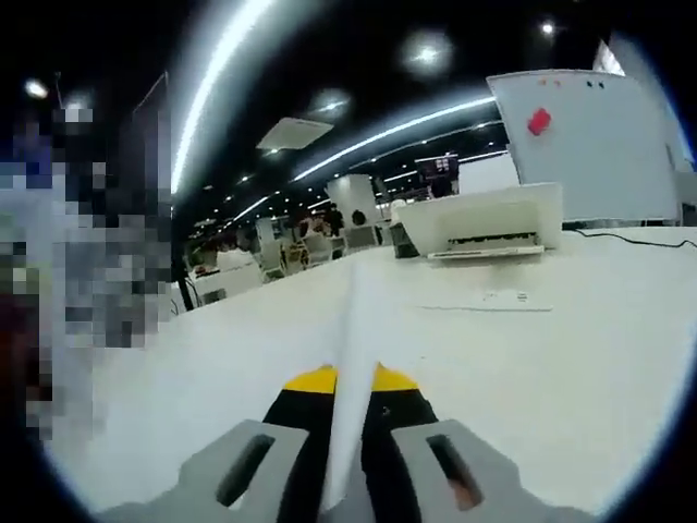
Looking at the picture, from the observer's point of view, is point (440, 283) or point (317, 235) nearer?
point (440, 283)

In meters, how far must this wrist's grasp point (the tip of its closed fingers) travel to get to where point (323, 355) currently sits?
0.107

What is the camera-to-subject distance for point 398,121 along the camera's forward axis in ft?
11.420

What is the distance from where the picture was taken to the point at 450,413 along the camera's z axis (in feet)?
0.356

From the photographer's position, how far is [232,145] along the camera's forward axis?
3.010 m

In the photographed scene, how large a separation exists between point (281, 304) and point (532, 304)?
16.91 inches

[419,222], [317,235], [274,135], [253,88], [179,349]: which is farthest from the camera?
[317,235]

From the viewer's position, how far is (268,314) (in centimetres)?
40.2

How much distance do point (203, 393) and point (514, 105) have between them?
106.8 centimetres

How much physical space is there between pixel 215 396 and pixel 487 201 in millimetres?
570

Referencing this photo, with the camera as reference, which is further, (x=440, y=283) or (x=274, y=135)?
(x=274, y=135)

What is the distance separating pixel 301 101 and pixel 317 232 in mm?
2032

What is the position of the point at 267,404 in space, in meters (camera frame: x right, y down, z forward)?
(-0.066, 0.112, 0.150)

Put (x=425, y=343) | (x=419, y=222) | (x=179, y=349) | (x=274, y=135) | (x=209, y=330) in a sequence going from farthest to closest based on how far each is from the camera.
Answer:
(x=274, y=135) > (x=419, y=222) > (x=209, y=330) > (x=179, y=349) > (x=425, y=343)

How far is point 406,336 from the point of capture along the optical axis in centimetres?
22.1

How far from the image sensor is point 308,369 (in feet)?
0.645

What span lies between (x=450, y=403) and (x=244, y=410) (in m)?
0.154

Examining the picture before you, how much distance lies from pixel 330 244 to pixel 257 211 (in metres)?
2.212

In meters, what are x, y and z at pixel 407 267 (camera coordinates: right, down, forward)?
(0.140, 0.006, 0.537)

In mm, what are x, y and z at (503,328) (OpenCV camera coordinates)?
(148, 61, 178)

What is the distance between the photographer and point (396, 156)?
17.020 ft

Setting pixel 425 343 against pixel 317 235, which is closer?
pixel 425 343

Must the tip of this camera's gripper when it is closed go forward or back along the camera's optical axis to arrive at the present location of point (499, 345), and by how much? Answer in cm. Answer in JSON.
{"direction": "forward", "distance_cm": 2.7}

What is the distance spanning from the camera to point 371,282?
0.470 meters

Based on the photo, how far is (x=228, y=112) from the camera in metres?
2.190

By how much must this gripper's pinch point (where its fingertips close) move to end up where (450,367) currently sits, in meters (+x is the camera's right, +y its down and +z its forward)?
(0.067, 0.025, 0.026)

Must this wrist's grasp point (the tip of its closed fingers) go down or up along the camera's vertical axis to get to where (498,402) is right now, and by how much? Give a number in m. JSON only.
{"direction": "down", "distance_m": 0.030}
